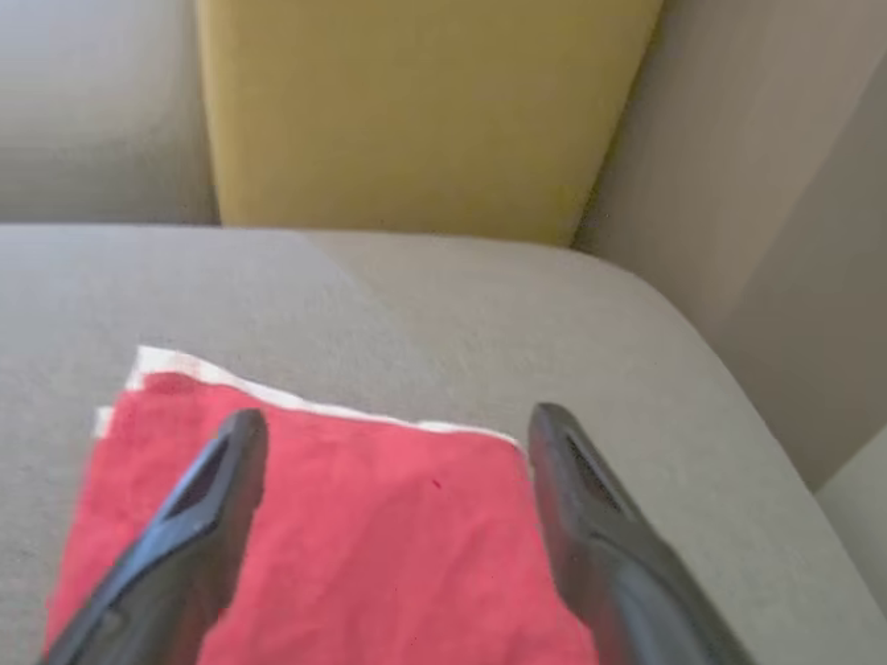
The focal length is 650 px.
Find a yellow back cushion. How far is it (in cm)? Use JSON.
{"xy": [440, 32], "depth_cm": 41.2}
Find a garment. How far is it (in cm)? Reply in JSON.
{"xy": [361, 612], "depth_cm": 18.7}
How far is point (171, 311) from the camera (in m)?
0.31
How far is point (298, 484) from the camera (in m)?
0.20
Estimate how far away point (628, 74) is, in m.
0.47
